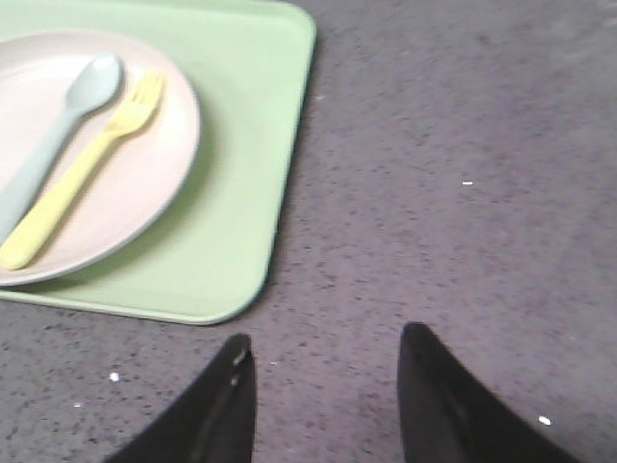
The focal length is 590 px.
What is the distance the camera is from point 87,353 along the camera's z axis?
320 mm

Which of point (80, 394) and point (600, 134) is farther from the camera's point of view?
point (600, 134)

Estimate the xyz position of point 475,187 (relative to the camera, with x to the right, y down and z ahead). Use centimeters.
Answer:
(10.6, -2.8, 37.1)

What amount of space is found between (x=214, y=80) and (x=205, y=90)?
0.011 m

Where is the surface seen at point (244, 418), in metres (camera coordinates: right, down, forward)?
(-0.010, 0.030, 0.096)

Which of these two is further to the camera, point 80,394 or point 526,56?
point 526,56

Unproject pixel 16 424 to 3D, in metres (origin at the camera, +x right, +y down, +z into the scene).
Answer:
(-0.145, 0.096, 0.303)

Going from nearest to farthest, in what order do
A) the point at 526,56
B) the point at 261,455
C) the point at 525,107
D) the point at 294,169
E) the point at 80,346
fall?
the point at 261,455 → the point at 80,346 → the point at 294,169 → the point at 525,107 → the point at 526,56

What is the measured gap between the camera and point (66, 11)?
1.517 ft

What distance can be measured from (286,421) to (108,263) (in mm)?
137

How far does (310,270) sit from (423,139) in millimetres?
125

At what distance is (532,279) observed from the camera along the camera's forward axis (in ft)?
1.105

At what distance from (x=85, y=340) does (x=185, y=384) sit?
0.062 m

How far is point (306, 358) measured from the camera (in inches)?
12.43

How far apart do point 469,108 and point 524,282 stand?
0.443 feet

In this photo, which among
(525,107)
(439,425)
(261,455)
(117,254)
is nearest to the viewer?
(439,425)

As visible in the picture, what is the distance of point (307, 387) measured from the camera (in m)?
0.308

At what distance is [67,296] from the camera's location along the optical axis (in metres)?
0.332

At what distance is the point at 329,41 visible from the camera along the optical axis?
0.444m

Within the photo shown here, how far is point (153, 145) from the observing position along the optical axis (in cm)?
38.8

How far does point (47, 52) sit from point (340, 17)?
217 mm

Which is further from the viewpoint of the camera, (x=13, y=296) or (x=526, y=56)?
(x=526, y=56)

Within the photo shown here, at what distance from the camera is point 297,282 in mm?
339
